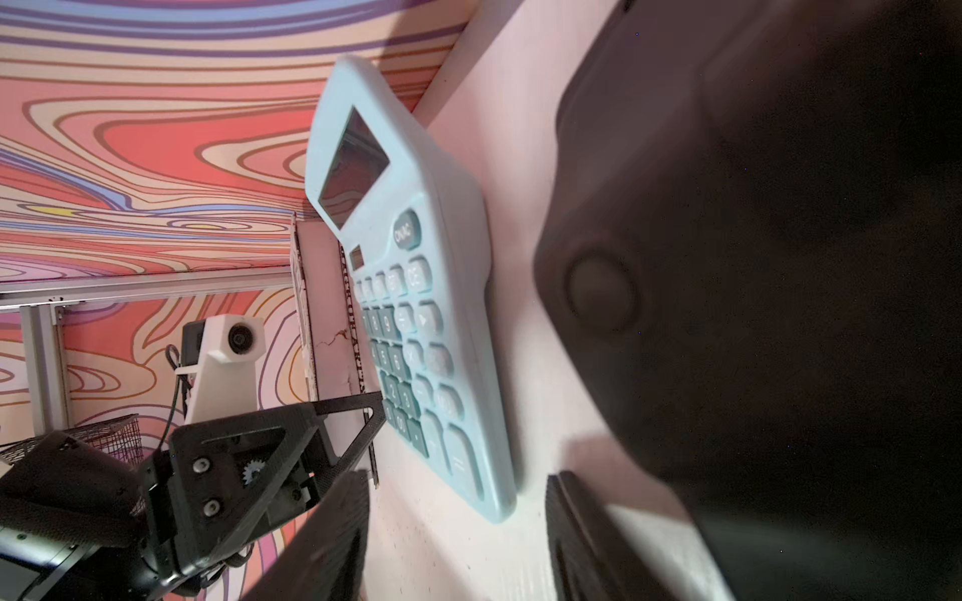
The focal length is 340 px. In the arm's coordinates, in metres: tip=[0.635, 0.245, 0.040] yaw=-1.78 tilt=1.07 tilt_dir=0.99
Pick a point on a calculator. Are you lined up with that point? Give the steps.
Calculator: pixel (399, 201)
Where the gripper would land if lowered straight down: (541, 461)
Error right in the picture ~ -0.032 m
Error up in the picture ~ 0.077 m
Picture right, in the arm's axes = (cos(yaw), sin(yaw)) = (cos(-1.78), sin(-1.78)) = (-0.208, -0.978)
Picture up, in the arm's axes = (-sin(yaw), cos(yaw)) = (0.978, -0.208)
Move = error right * picture right + error up * picture up = -0.032 * (-0.208, -0.978) + 0.077 * (0.978, -0.208) = (0.082, 0.015) m
Target = tip + move = (0.635, 0.245) + (0.082, 0.015) = (0.717, 0.260) m
Distance to move = sqrt(0.082**2 + 0.015**2) = 0.083 m
Lined up (within 0.02 m)? 0.083 >= 0.02, so no
